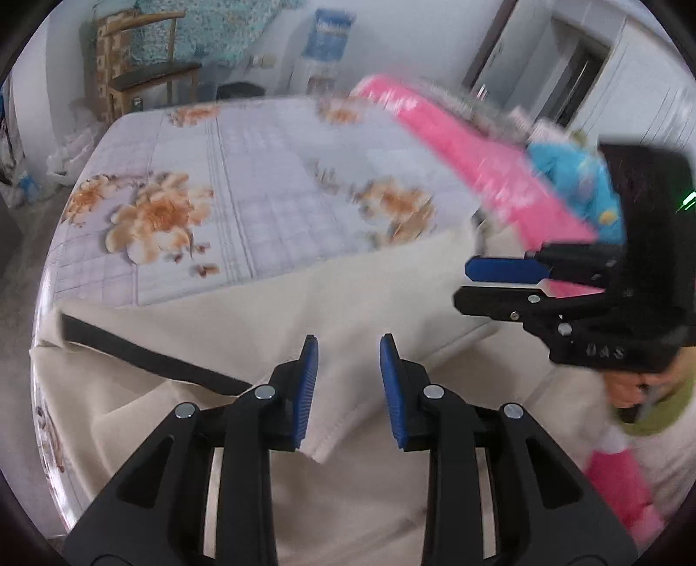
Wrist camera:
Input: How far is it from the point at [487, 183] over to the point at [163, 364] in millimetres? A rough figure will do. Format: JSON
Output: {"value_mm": 507}
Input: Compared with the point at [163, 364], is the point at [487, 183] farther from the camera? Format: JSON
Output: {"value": true}
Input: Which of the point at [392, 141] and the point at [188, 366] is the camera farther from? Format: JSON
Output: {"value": "point at [392, 141]"}
